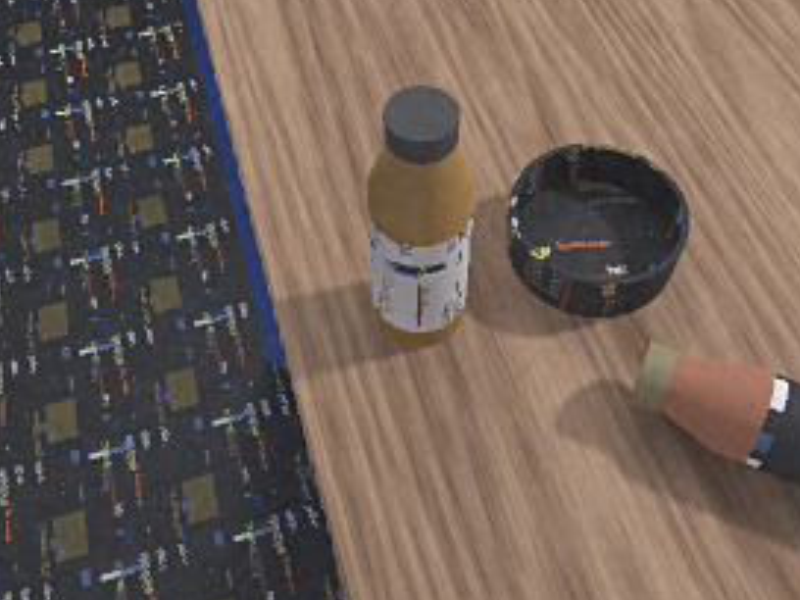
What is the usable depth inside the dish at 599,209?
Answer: 2.7 cm
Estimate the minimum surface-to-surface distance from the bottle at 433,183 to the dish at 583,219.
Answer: 3.1 cm
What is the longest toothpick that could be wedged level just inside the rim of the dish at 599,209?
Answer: 8.4 cm
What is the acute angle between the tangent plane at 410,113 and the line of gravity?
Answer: 90°
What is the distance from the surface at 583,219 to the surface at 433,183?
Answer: 15.5 cm
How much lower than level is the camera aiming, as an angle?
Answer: 57°
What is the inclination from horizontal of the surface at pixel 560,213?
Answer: 0°
